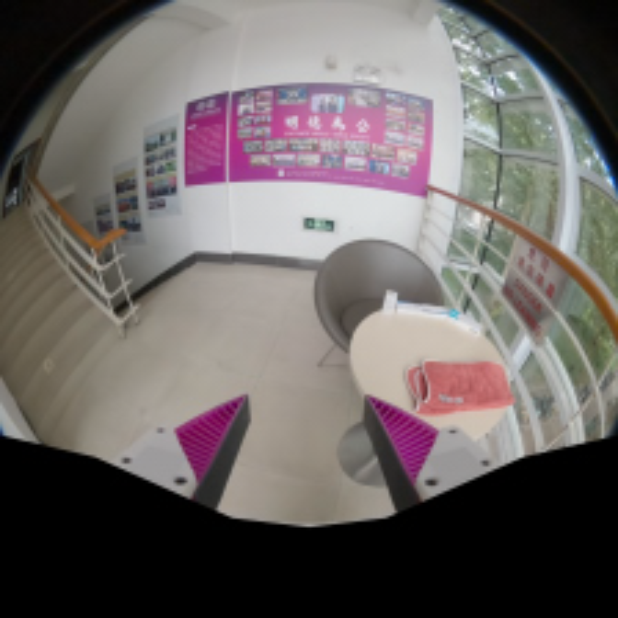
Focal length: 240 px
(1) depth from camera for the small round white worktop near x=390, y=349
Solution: 0.72 meters
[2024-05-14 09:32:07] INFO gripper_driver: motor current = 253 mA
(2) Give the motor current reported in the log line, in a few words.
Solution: 253 mA
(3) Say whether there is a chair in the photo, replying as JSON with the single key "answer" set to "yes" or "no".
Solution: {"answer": "yes"}
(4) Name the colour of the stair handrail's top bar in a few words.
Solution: Orange-brown
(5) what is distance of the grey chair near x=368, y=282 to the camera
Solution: 1.47 meters
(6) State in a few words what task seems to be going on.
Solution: Possibly handling a towel on a table
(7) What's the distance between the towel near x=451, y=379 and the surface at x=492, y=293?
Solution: 2.37 meters
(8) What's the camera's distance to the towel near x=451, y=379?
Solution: 0.57 meters
